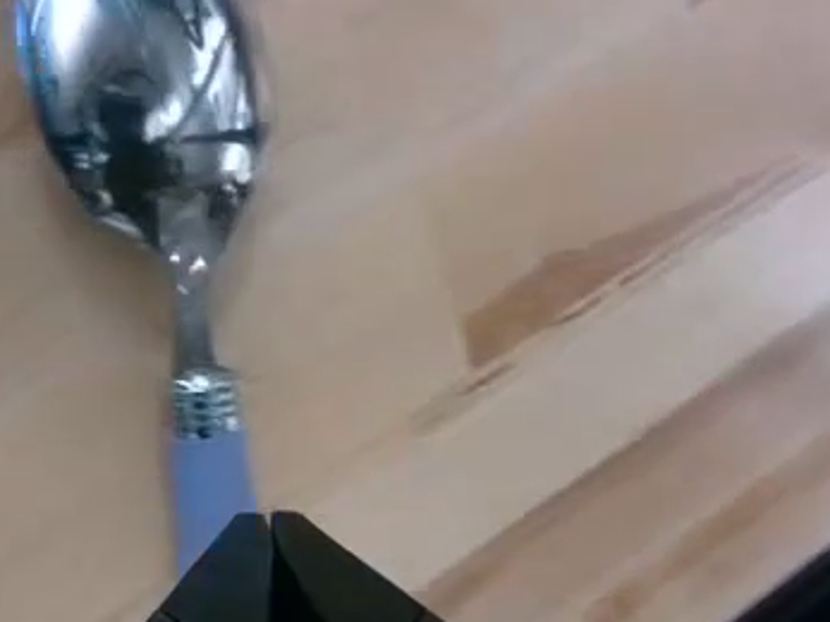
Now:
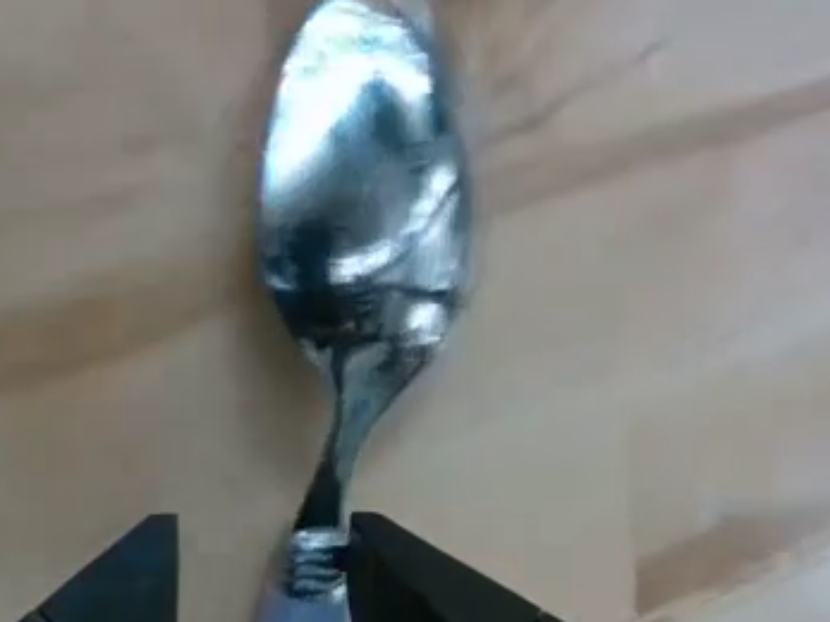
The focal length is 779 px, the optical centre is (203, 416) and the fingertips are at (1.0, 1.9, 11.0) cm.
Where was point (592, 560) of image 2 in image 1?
[419, 329]
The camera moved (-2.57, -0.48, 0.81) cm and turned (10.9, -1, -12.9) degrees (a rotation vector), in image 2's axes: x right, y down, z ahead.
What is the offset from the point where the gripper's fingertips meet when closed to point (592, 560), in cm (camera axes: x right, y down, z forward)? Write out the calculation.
Same point in image 1: (419, 329)
Lens distortion: small
Corrected for the turn = (419, 329) rotated by (-10.9, 1, 12.9) degrees = (432, 529)
Shift in x = 432 - 592 = -160 px
Pixels from centre = 432 - 203 = 229 px
Depth = (focal length · move right - pixels from centre · move ahead) / shift = (779 · (-2.57) - 229 · 0.81) / (-160) = (-2002.03 - 185.49) / (-160) = -2187.52 / (-160) = 13.7 cm
Right of the camera = (x - centre x) · depth / focal length = (592 - 203) · 13.7 / 779 = 6.8 cm
Down from the camera = (y - centre y) · depth / focal length = (560 - 416) · 13.7 / 779 = 2.5 cm
Offset = (right, down, depth) - fingertips = (6.8, 2.5, 13.7) - (1.0, 1.9, 11.0) = (5.8, 0.6, 2.7) cm
Between the fingers? no
